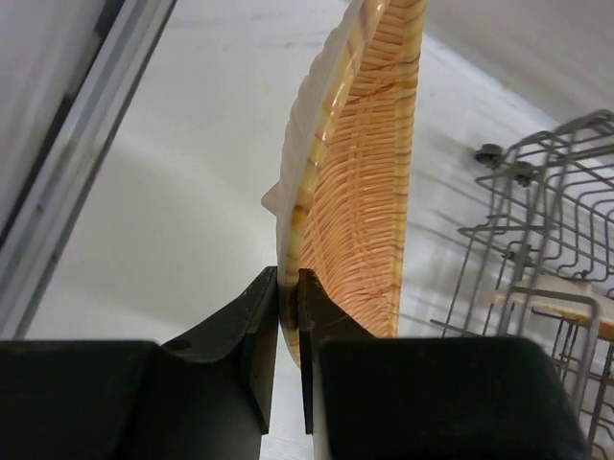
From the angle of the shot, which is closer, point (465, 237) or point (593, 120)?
point (593, 120)

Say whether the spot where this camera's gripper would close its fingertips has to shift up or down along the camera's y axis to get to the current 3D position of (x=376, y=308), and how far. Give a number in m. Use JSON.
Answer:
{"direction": "down", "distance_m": 0.027}

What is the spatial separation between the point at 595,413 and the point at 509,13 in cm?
51.6

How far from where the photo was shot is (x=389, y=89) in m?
0.160

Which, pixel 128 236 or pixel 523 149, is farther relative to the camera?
pixel 523 149

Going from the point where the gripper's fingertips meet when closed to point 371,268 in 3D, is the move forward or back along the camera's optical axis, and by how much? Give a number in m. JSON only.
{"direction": "forward", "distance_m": 0.060}

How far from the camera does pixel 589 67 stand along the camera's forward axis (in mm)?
430

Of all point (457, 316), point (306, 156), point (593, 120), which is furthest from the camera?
point (457, 316)

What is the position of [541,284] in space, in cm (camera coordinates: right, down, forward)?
(19.7, 4.1, 31.5)

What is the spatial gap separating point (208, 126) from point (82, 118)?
12.6 centimetres

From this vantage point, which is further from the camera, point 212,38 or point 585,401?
point 585,401

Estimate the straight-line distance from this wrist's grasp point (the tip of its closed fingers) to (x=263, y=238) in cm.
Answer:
24.9

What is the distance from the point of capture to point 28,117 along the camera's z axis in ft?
1.188

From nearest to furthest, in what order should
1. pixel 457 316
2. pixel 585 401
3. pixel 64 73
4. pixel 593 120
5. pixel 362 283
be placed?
pixel 362 283 → pixel 593 120 → pixel 64 73 → pixel 457 316 → pixel 585 401

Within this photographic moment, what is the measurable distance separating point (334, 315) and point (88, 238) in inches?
12.98

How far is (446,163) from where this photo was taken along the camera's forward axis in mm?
469

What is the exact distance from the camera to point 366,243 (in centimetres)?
20.1

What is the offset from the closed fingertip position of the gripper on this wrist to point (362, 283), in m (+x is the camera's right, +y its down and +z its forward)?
(0.036, 0.011, 0.064)

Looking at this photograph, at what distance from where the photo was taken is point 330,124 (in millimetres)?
114

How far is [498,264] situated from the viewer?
488 mm

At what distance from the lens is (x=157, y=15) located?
38.0 centimetres

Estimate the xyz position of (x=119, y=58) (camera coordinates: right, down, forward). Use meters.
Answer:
(-0.195, -0.181, 0.382)

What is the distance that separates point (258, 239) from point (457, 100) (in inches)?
12.25

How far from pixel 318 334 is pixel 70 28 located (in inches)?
17.56

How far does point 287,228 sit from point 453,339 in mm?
90

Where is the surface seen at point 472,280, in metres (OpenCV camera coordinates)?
(0.209, 0.057, 0.477)

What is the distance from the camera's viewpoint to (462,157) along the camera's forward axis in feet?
1.564
